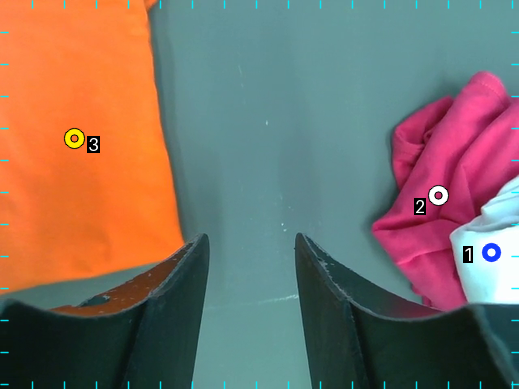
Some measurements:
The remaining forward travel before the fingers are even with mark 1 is 0.7 in.
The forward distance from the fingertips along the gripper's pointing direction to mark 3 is 3.7 in.
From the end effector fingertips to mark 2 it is 6.9 in.
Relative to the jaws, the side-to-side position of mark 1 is 5.8 in to the right.
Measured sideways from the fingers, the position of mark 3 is 5.0 in to the left.
